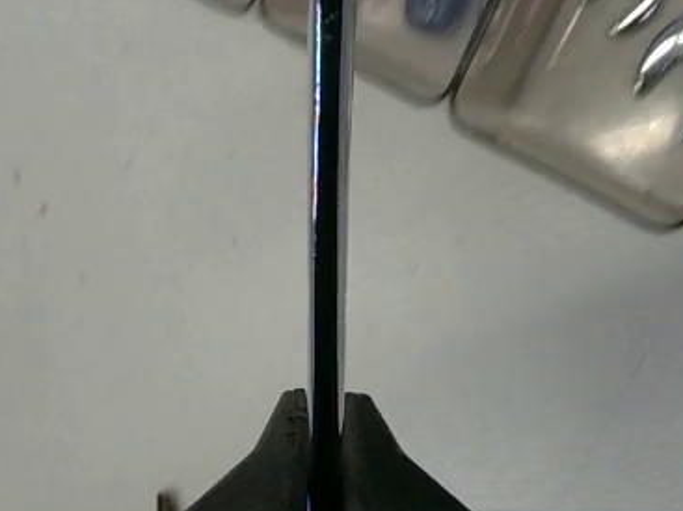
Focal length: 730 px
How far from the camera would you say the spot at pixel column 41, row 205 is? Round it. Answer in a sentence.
Measured from the camera, the spot at pixel column 41, row 205 is 0.41 m away.
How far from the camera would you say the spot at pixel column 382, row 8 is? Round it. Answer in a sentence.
Measured from the camera, the spot at pixel column 382, row 8 is 0.30 m away.
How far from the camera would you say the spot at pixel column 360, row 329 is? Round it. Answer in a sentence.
Measured from the camera, the spot at pixel column 360, row 329 is 0.32 m away.
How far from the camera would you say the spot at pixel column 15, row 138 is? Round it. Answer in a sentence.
Measured from the camera, the spot at pixel column 15, row 138 is 0.41 m away.
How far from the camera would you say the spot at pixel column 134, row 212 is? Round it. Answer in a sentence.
Measured from the camera, the spot at pixel column 134, row 212 is 0.38 m away.
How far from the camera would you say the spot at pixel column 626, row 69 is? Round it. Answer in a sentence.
Measured from the camera, the spot at pixel column 626, row 69 is 0.26 m away.
